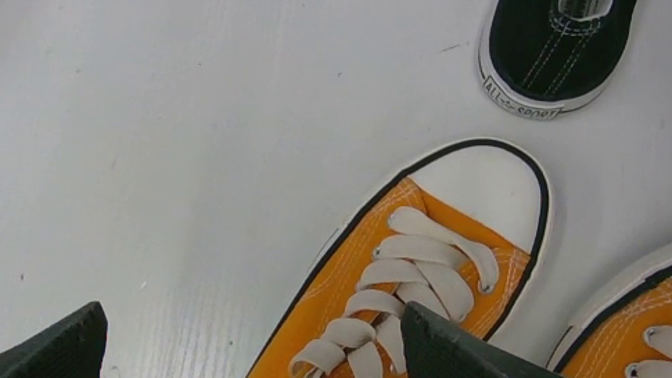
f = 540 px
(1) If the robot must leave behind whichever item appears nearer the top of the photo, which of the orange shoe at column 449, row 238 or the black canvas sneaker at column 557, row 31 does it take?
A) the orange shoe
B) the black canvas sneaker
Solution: A
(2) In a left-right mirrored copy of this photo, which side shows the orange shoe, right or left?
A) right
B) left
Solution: B
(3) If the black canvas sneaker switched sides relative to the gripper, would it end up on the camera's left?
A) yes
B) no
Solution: A
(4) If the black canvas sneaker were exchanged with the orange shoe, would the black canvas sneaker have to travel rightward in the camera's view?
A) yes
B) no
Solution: B
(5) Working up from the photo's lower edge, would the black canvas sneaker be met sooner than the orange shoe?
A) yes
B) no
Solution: B
